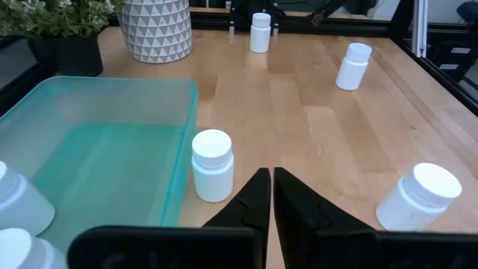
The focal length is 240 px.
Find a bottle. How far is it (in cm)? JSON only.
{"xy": [213, 157], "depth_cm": 21.6}
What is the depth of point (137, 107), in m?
0.320
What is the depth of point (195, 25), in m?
0.602
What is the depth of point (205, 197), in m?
0.252
